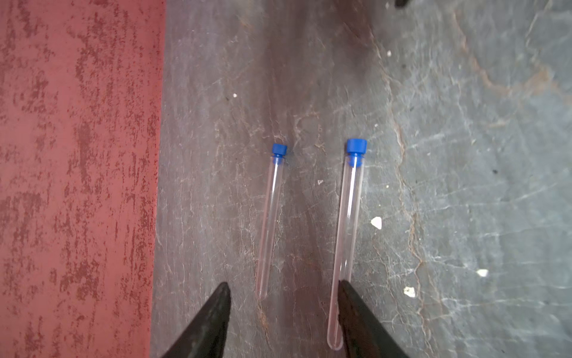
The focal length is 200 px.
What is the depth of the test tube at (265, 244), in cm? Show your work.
Physical size ≈ 17.3 cm
Edges: (258, 299), (279, 144)
Size in pixels = sqrt((279 - 258)^2 + (299 - 144)^2) = 156 px
Distance = focal length * physical size / size in pixels = 200 * 17.3 / 156 = 22.2 cm
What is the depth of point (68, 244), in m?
0.368
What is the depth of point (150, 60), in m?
0.485
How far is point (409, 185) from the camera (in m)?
0.148
